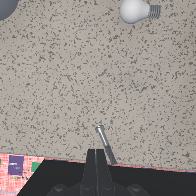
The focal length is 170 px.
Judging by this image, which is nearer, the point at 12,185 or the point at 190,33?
the point at 190,33

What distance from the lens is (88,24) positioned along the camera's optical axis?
0.571ft

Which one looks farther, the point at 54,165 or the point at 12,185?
the point at 12,185

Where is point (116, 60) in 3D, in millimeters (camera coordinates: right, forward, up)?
(18, 176, 39)

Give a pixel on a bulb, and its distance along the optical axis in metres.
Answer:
[138, 11], 0.154 metres

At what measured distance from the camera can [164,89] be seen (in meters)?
0.178

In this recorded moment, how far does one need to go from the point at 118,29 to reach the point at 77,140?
122 millimetres

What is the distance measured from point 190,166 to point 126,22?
0.519 ft

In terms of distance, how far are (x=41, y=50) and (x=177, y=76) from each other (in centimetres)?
14.2

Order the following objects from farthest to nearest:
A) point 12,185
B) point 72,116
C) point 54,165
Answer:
point 12,185
point 54,165
point 72,116

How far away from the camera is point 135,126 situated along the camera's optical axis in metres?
0.177

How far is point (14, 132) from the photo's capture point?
0.173m

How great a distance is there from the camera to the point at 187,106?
0.179m

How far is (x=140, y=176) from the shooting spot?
79.5 centimetres

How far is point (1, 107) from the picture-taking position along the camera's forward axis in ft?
0.564

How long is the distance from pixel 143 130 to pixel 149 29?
10.4 cm

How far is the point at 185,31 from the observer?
0.584ft

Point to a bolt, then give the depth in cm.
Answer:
(106, 143), 16.9 cm

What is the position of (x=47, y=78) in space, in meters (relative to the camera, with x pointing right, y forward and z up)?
(-0.052, 0.173, 0.020)
